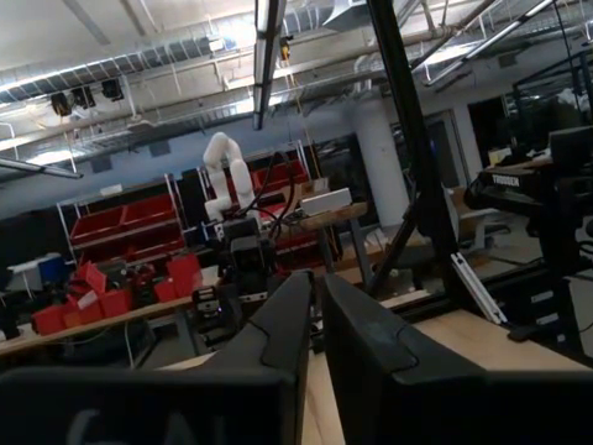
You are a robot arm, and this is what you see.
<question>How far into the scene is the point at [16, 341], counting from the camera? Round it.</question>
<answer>~8 ft</answer>
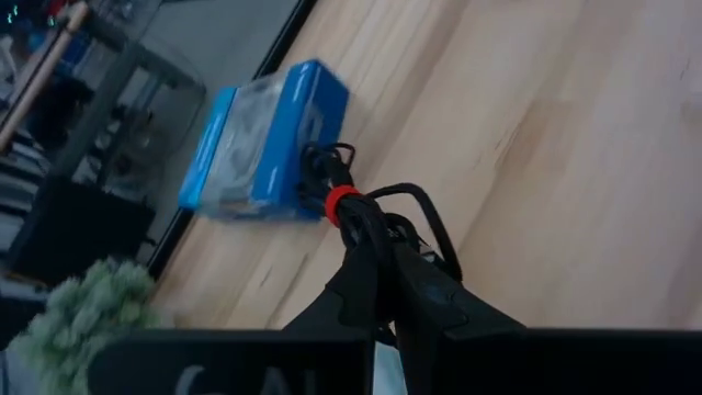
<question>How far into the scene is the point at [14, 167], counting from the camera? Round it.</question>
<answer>~7 ft</answer>
